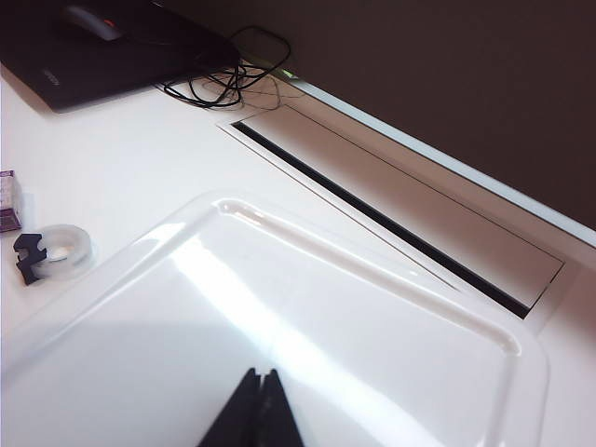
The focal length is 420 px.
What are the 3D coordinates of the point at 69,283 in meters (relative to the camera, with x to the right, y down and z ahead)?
(-0.175, 0.046, 0.318)

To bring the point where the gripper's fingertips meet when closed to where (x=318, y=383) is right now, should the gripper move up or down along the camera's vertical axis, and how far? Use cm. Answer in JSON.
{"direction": "down", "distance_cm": 6.9}

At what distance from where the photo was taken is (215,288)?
32.8 cm

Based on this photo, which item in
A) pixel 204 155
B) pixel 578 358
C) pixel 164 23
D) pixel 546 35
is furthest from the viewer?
pixel 164 23

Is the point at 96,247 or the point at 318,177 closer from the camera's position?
the point at 96,247

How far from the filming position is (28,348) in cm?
27.7

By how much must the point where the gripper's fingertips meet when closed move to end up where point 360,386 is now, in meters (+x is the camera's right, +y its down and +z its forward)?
(0.047, 0.072, 0.185)

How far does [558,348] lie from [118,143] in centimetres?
45.1

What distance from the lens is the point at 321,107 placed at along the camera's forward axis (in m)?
0.568

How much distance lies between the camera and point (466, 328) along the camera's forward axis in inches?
12.76

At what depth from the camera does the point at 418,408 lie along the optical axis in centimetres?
27.4

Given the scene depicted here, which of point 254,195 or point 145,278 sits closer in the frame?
point 145,278

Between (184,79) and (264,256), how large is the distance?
1.130 feet

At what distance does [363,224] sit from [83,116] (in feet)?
1.130

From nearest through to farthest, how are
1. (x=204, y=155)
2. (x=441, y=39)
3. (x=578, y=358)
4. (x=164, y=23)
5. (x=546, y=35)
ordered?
(x=578, y=358)
(x=546, y=35)
(x=441, y=39)
(x=204, y=155)
(x=164, y=23)

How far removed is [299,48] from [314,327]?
1.271ft

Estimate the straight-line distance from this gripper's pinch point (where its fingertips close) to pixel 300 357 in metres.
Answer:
0.204

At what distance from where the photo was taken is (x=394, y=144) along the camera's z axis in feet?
1.686

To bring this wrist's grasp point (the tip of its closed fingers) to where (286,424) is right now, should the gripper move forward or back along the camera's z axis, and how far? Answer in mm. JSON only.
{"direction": "back", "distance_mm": 17}

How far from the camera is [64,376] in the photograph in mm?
266

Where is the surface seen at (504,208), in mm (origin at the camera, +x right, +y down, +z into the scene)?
(208, -14, 441)

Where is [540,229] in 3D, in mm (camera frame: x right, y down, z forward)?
(235, 7, 422)

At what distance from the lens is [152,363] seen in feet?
0.913

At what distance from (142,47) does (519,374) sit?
1.941ft

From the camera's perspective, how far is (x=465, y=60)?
0.403m

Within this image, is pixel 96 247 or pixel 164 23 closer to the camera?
pixel 96 247

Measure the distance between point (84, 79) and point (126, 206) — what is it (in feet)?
0.732
